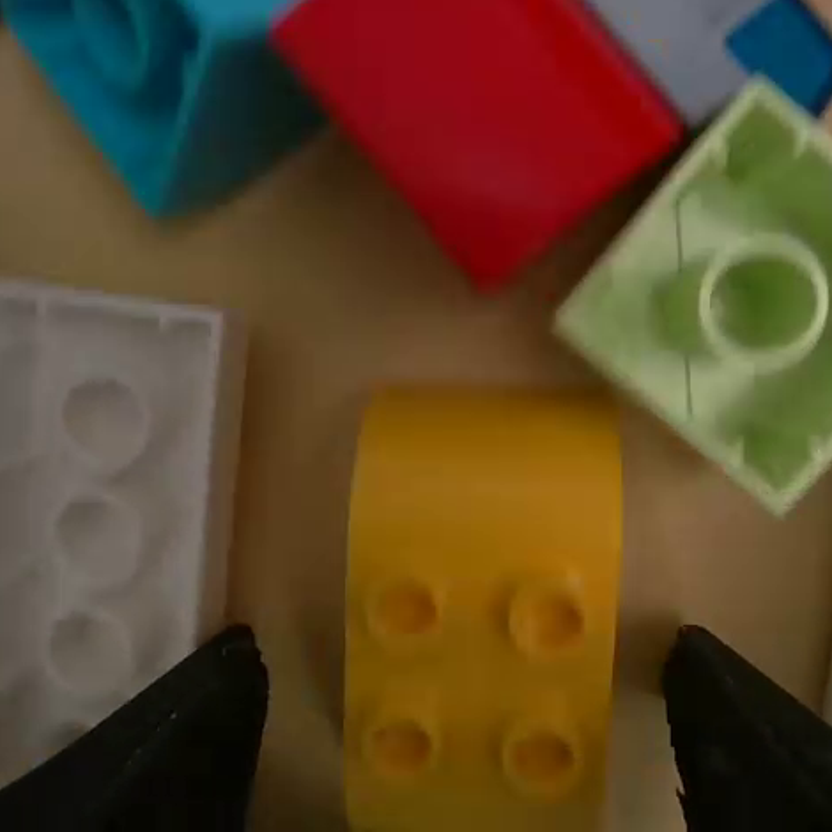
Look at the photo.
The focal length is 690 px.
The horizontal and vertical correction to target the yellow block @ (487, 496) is 3 mm right and 29 mm up.
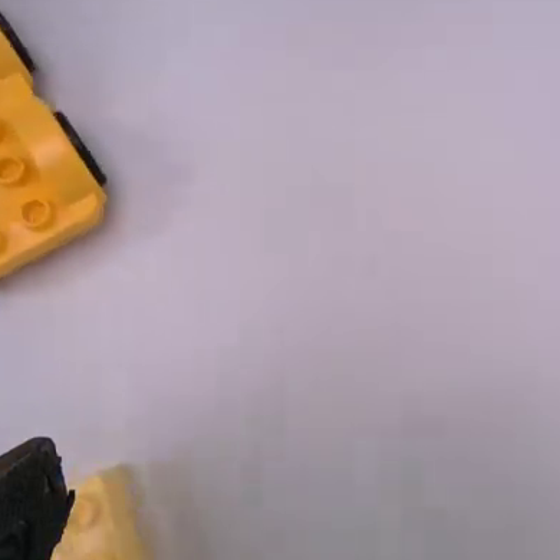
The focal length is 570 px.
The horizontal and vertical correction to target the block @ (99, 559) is 63 mm left and 63 mm down.
